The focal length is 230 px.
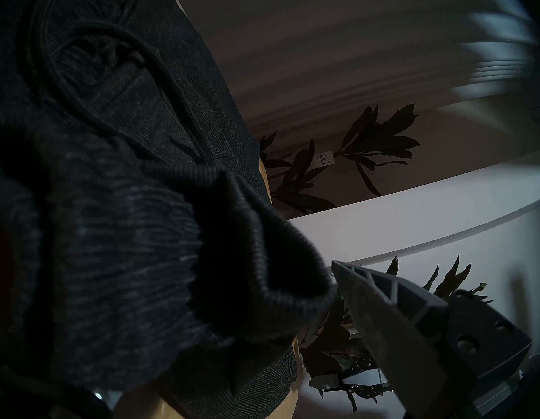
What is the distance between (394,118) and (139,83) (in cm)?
130.1

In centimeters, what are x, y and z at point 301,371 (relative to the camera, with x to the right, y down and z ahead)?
(7.5, 37.6, 49.1)

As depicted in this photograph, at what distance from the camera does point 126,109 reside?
0.091 m

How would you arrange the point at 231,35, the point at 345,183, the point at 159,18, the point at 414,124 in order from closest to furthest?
1. the point at 159,18
2. the point at 231,35
3. the point at 345,183
4. the point at 414,124

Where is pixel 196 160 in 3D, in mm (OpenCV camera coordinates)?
(-57, -38, 169)

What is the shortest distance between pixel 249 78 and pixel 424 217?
91.2cm

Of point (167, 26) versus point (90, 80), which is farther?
point (167, 26)

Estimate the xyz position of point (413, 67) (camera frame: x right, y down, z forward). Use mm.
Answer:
(768, -743, 1042)

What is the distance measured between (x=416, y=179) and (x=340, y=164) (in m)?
0.502

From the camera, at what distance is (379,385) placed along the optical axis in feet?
1.088

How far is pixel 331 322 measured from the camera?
34.85 inches

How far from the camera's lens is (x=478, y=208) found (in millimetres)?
737

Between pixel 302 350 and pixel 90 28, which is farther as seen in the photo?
pixel 302 350

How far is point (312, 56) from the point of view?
90.4 cm

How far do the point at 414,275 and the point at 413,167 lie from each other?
25.79 inches

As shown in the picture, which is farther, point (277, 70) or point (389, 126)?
point (389, 126)

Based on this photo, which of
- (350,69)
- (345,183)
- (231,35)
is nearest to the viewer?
(231,35)

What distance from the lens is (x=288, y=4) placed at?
2.249 ft

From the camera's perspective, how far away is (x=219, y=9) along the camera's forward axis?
658 mm

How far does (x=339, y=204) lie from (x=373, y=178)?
0.901ft

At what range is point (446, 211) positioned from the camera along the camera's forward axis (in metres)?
0.765

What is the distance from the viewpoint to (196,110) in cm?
20.4

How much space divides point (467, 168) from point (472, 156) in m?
0.113
